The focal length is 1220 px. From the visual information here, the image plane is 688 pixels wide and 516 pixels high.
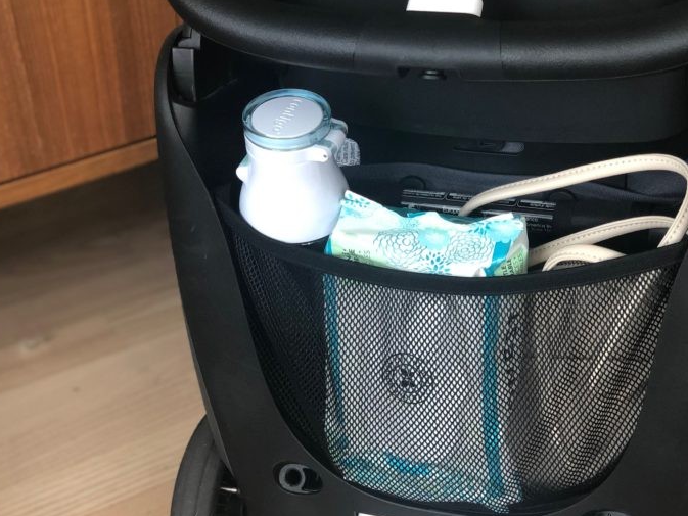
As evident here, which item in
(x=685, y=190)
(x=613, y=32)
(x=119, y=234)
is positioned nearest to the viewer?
(x=613, y=32)

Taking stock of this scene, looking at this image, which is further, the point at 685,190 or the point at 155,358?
the point at 155,358

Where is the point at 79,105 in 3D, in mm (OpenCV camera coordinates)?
(-251, -144, 1174)

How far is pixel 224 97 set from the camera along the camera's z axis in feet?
2.76

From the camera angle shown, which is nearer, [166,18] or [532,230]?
[532,230]

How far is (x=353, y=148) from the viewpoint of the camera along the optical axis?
33.2 inches

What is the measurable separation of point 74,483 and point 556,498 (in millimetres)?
498

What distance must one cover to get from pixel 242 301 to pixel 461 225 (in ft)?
0.51

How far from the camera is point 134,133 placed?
121 cm

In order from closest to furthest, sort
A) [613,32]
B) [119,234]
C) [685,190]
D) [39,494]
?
[613,32]
[685,190]
[39,494]
[119,234]

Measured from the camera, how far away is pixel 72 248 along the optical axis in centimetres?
141

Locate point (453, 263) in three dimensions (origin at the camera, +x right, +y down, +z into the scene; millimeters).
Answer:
(65, 3, 721)

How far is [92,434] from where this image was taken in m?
1.16

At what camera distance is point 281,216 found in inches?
29.6

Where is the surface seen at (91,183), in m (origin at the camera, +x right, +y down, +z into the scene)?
(-0.31, -0.09, 1.51)

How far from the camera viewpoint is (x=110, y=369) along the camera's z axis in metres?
1.24

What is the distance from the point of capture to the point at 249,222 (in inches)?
29.9

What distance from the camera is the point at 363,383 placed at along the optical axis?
2.60 ft

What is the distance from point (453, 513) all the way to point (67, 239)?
748mm

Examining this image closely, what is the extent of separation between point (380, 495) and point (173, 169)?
0.26 meters

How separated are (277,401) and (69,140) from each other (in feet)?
1.53

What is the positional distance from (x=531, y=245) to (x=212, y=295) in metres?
0.21
